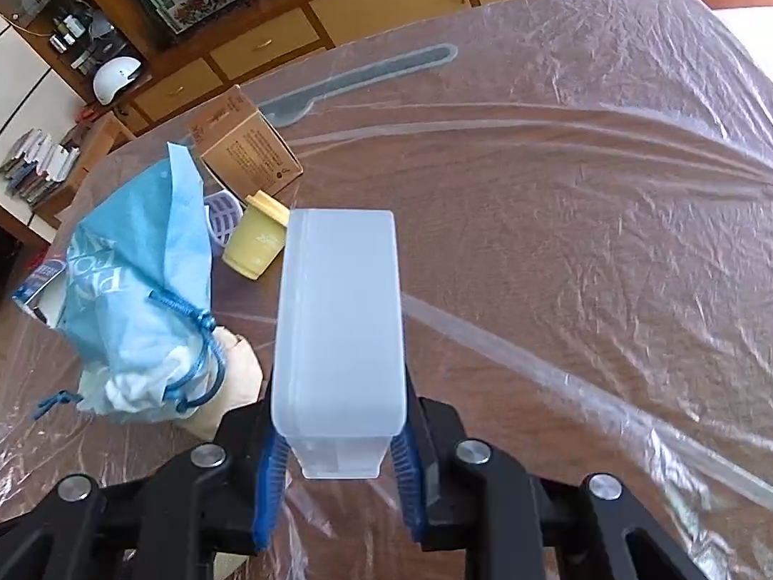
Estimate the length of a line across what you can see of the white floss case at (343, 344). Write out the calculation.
Real size ≈ 2.5 cm
Endpoints: (274, 344), (404, 344)
Size in the image = 404 - 274 = 130 px
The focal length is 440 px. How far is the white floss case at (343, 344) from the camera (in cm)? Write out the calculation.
Depth = focal length × real size / size in the image = 440 × 2.5 / 130 = 8.5 cm
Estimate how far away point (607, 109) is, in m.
0.194
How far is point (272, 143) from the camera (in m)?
0.258
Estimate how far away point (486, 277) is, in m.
0.181
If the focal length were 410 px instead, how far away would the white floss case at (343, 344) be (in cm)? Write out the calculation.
Depth = focal length × real size / size in the image = 410 × 2.5 / 130 = 7.9 cm
